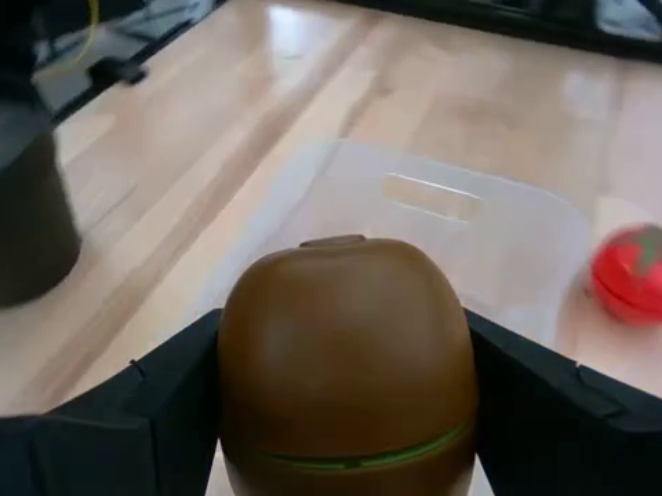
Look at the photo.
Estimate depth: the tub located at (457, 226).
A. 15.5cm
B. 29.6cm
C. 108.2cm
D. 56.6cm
B. 29.6cm

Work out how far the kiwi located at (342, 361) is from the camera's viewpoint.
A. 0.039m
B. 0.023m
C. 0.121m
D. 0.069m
D. 0.069m

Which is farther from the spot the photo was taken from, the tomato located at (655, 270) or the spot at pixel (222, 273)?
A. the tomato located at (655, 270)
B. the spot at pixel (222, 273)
B. the spot at pixel (222, 273)

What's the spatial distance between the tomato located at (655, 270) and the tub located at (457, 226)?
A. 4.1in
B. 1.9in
A. 4.1in

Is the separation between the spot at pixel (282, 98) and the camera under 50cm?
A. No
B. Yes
B. Yes

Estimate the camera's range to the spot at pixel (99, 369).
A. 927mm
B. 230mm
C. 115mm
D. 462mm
B. 230mm

